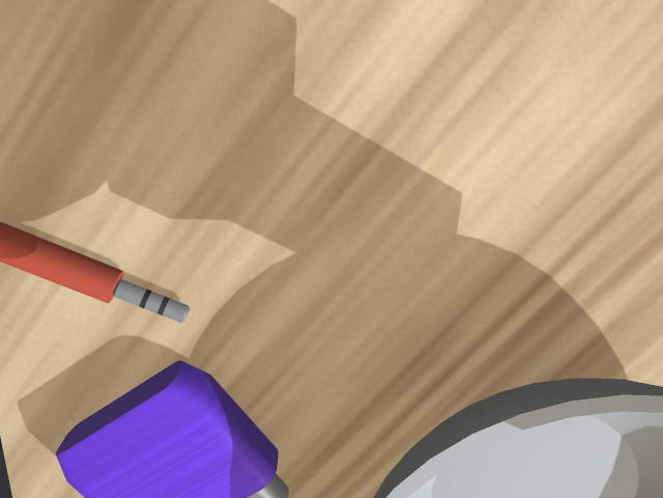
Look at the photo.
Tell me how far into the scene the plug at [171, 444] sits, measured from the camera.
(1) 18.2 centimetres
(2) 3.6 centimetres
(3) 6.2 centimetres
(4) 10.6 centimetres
(4)
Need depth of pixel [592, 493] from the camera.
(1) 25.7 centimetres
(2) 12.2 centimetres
(2)
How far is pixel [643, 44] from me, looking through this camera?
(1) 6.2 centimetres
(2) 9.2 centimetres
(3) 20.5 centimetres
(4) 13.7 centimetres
(2)
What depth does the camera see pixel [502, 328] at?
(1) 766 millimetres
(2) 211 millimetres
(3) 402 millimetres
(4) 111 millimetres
(4)
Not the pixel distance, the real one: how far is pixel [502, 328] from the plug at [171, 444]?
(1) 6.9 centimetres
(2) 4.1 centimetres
(1)
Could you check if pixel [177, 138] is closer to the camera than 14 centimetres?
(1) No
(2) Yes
(2)
